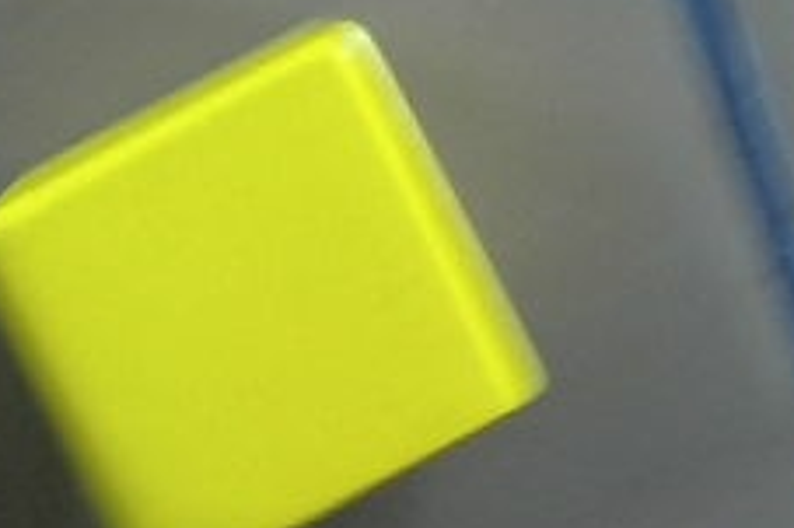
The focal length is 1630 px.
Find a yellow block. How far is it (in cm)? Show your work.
Pixel: (246, 291)
Opposite edges: (47, 411), (453, 199)
Apparent size = sqrt((453 - 47)^2 + (411 - 199)^2) = 458 px
Actual size: about 5.2 cm
Depth = focal length * actual size / apparent size = 1630 * 5.2 / 458 = 18.5 cm
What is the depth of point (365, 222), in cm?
18.5
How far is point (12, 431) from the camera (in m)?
0.231
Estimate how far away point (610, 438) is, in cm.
24.1
